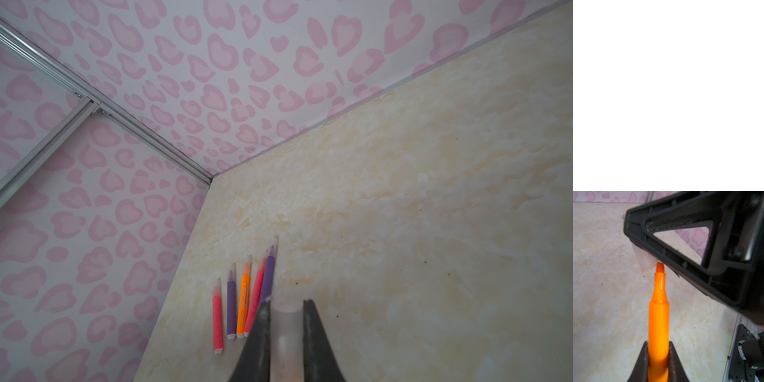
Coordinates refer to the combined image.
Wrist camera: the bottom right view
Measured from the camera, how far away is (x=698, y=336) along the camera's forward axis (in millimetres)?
321

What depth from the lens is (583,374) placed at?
0.167 metres

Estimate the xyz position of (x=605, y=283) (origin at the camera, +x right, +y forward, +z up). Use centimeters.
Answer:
(-16.6, 26.3, 0.8)

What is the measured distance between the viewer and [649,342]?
0.070 meters

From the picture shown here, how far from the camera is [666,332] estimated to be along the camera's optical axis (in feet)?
0.231

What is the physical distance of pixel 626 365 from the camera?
203 millimetres

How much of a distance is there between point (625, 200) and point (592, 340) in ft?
2.079

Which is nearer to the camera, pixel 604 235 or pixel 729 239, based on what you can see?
pixel 729 239

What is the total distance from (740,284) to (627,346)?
0.238 m

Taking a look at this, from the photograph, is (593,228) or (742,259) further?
(593,228)

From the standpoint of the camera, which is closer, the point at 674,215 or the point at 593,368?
the point at 674,215

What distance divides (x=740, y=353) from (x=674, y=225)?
404mm

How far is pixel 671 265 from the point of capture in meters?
0.065

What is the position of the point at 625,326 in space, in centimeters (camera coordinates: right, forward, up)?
(-9.9, 23.7, -8.5)

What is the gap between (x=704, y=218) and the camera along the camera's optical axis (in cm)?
7.9

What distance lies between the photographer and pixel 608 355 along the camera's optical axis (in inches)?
7.74

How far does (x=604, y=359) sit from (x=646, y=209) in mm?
239
